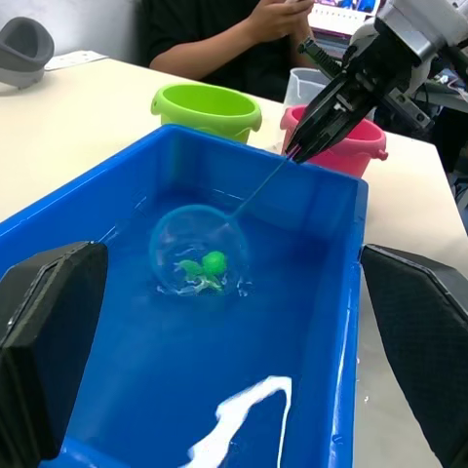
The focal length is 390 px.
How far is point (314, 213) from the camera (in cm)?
34.5
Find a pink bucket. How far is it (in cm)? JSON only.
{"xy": [351, 156], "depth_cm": 38.5}
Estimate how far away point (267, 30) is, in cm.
93.2
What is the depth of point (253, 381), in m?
0.230
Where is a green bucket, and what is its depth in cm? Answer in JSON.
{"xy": [214, 102], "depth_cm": 48.1}
